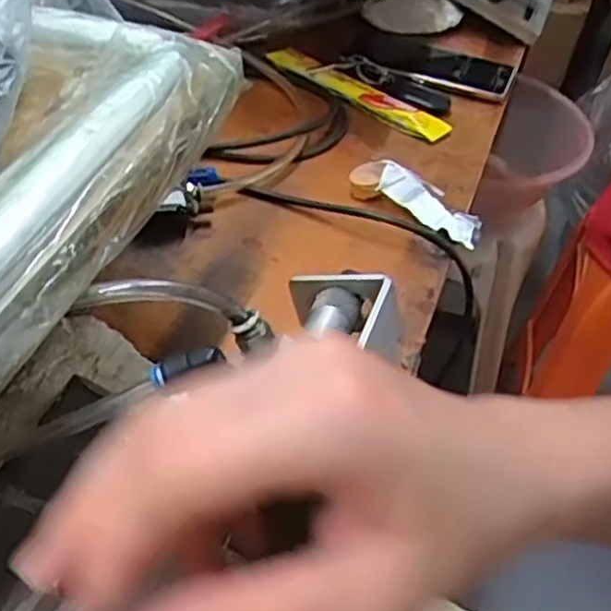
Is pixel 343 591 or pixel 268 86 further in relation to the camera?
pixel 268 86

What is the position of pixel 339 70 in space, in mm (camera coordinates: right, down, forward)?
(32, -224, 715)

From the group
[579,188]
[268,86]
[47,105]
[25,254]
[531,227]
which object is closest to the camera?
[25,254]

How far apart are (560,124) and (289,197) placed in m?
0.737

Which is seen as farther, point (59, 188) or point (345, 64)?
point (345, 64)

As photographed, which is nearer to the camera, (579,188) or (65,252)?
(65,252)

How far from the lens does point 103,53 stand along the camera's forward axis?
0.394 metres

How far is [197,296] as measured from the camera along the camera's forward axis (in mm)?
301

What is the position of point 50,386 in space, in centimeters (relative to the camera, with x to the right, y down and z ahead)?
(-12.0, 3.8, 34.3)

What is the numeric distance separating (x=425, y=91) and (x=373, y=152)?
4.68 inches

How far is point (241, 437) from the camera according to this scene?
0.165 metres

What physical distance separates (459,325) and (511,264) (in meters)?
0.317

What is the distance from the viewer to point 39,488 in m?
0.297

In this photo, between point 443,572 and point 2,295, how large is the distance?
168mm

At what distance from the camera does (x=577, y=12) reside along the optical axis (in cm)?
205.7

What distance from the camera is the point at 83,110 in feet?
1.094

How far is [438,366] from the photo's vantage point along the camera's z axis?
4.788 ft

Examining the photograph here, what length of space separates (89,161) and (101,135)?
0.71 inches

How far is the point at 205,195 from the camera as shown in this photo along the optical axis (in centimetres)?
53.7

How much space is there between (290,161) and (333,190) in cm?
4.8

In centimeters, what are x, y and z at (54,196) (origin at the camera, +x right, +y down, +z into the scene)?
(-9.7, -4.2, 28.6)

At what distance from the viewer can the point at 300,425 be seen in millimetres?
164

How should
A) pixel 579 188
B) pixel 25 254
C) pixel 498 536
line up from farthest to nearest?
pixel 579 188, pixel 25 254, pixel 498 536
